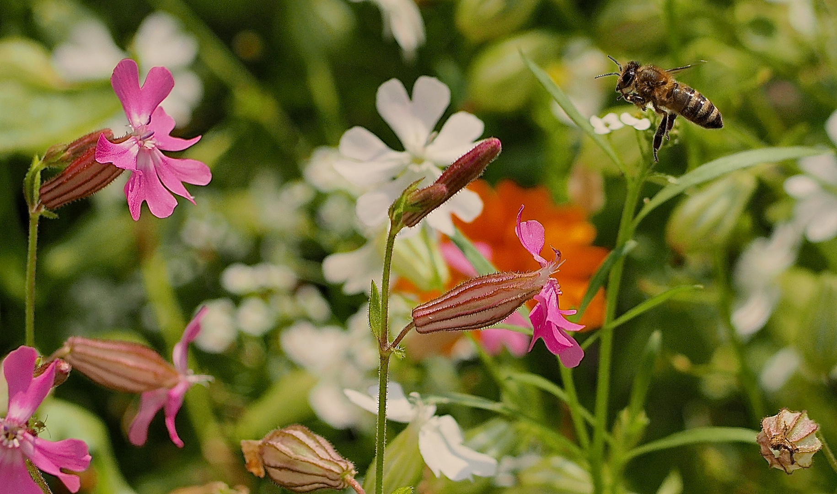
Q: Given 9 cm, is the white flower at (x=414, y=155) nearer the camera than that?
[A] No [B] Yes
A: A
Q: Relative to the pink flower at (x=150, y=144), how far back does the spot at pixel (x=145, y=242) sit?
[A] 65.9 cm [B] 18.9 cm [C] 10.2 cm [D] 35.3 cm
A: C
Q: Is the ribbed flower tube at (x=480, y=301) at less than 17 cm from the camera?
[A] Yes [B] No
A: A
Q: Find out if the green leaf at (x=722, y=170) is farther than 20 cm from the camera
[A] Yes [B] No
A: B
